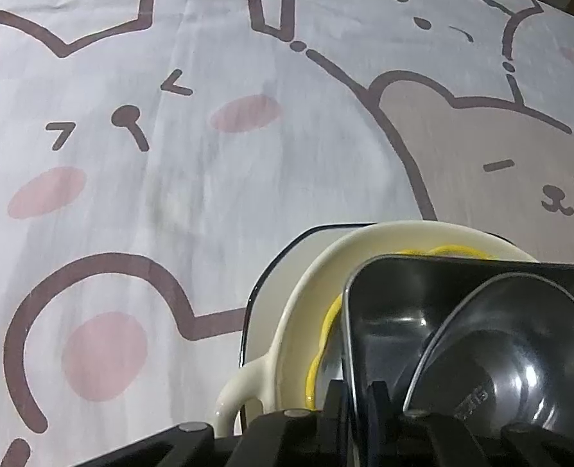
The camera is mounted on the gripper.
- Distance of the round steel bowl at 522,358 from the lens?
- Approx. 17.7 cm.
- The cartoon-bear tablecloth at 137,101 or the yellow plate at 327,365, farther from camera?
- The cartoon-bear tablecloth.
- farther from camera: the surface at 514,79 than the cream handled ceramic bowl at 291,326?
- Yes.
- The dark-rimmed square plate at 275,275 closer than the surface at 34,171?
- Yes.
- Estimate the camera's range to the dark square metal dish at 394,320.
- Approx. 15.8 cm.
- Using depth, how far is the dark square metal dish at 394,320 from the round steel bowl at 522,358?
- Approx. 6.7 cm.
